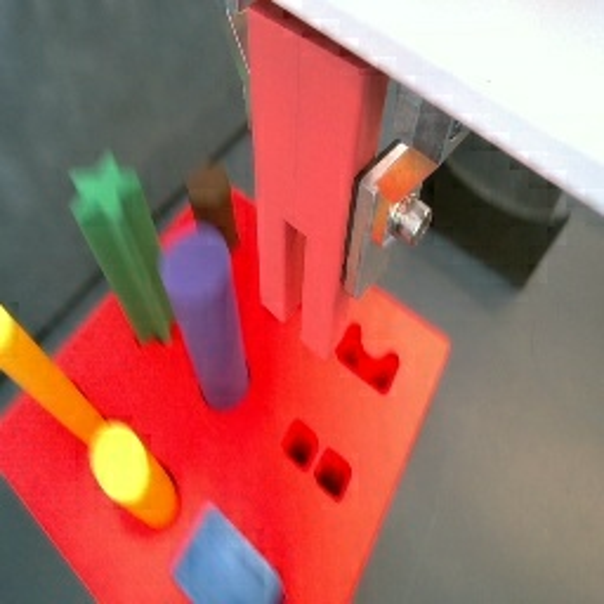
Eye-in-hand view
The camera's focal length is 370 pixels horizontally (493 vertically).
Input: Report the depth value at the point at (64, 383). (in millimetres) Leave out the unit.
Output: 200
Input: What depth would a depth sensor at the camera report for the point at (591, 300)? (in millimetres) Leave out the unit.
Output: 350
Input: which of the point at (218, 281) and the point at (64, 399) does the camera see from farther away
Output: point at (64, 399)
